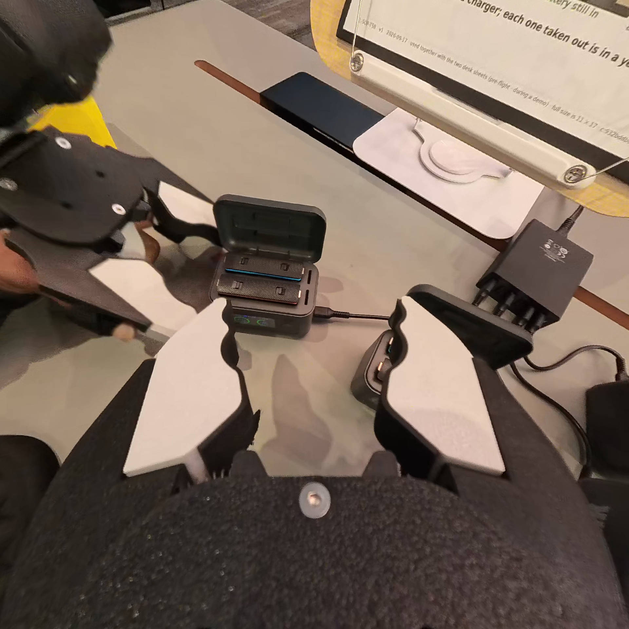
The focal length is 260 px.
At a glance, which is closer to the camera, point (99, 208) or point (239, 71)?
point (99, 208)

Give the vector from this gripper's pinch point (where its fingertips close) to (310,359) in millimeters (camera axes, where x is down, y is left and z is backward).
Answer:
(46, 3, -78)

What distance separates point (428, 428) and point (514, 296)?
0.795 feet

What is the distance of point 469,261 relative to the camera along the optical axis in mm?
283

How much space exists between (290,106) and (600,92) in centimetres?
32.7

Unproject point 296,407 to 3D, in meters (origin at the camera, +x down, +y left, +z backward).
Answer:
(0.072, 0.014, -0.206)

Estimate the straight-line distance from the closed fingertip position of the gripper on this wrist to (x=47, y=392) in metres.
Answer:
0.213

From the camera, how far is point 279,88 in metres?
0.383

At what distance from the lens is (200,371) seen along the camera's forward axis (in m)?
0.083

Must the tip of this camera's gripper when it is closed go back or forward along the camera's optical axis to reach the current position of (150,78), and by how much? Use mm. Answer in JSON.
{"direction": "forward", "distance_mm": 221}

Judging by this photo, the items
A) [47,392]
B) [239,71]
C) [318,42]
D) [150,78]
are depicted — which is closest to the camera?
[47,392]

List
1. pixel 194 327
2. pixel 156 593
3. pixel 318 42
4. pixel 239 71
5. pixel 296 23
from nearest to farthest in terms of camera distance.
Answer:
pixel 156 593, pixel 194 327, pixel 318 42, pixel 239 71, pixel 296 23

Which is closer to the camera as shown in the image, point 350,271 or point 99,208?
point 99,208

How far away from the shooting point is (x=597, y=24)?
0.537 ft

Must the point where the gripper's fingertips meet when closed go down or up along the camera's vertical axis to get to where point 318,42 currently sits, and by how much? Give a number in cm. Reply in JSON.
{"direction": "up", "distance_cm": 24.5}

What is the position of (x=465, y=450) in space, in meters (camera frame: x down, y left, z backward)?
(0.032, -0.035, -0.062)

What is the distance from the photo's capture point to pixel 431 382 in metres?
0.079

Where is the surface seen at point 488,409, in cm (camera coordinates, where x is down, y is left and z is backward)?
(2.5, -4.6, -7.0)

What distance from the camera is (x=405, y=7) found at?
7.98 inches

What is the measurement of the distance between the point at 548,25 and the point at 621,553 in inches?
11.81

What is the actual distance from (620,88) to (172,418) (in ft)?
1.003

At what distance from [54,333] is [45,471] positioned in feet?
0.338

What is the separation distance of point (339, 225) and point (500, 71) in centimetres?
16.5

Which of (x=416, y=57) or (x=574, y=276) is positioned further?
(x=574, y=276)

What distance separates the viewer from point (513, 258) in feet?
0.835

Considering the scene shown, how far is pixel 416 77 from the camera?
216 mm

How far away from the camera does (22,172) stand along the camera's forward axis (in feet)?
0.426
